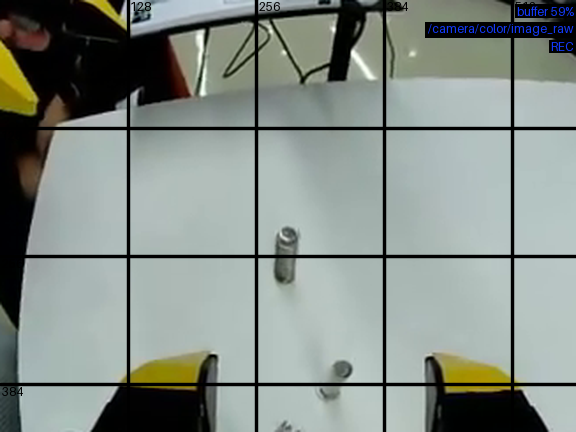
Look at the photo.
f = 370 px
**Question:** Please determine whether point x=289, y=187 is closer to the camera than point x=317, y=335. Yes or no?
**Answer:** No.

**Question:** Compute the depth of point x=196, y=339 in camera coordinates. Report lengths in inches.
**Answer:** 10.1 in.

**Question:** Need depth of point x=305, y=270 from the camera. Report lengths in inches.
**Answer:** 11.7 in.

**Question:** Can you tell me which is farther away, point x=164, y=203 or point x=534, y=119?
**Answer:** Point x=534, y=119.

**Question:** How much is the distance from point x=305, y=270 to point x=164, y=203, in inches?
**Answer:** 5.7 in.

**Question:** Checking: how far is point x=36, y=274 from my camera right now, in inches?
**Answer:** 10.8 in.

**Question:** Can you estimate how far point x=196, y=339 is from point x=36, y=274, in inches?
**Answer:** 6.4 in.

